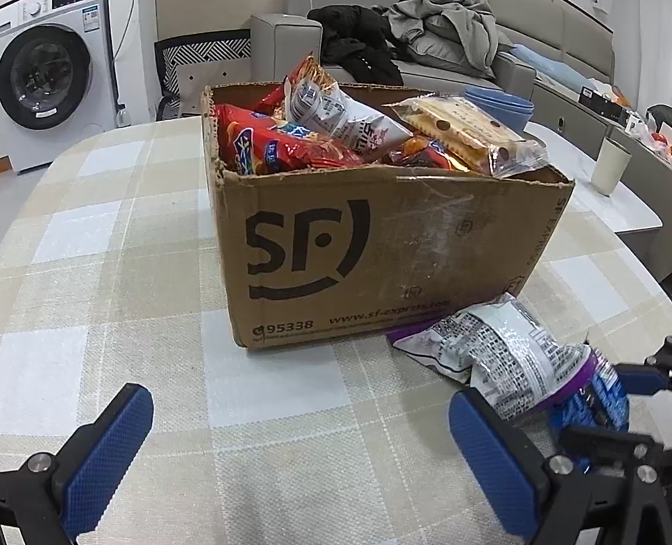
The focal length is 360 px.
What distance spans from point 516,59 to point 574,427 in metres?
2.728

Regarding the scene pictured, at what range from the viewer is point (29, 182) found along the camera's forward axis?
1522 millimetres

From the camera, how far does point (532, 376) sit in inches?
6.69

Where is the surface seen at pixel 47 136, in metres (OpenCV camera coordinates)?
(-1.690, -0.857, 1.502)

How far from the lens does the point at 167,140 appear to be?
476mm

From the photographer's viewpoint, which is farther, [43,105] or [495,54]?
[495,54]

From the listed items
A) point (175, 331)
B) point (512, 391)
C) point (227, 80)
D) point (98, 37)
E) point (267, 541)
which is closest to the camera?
point (267, 541)

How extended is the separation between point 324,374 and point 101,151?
49.4 cm

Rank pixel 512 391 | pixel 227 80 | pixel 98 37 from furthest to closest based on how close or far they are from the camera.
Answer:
pixel 227 80
pixel 98 37
pixel 512 391

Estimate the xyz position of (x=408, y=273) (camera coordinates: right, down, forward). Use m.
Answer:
(0.043, 0.000, 0.210)

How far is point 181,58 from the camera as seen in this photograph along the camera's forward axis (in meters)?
2.192

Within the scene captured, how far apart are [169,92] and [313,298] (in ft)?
9.441

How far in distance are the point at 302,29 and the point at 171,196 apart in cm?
137.0

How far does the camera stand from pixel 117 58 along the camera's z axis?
1408 millimetres

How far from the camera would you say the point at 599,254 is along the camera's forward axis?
0.394 m

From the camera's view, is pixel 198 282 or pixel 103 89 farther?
pixel 103 89

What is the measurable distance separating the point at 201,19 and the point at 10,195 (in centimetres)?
189.6

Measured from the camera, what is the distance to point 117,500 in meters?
0.140

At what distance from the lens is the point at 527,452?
0.075 m

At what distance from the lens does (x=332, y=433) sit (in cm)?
19.6

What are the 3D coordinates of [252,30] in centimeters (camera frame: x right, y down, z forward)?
(-54.8, -174.7, 207.7)

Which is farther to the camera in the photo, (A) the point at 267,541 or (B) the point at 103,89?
(B) the point at 103,89

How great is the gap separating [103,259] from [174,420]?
0.593 feet
